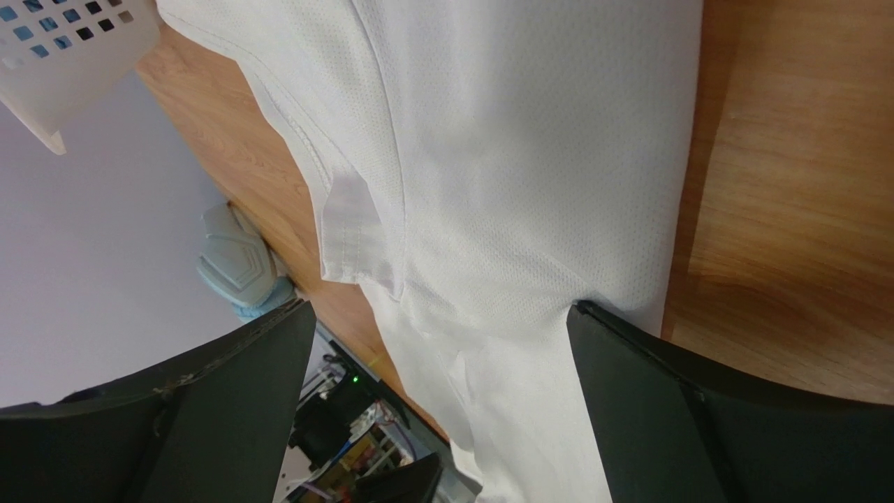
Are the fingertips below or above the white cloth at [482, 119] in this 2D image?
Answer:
below
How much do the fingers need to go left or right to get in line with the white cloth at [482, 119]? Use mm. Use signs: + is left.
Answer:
-12
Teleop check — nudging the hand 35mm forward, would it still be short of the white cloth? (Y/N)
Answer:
N
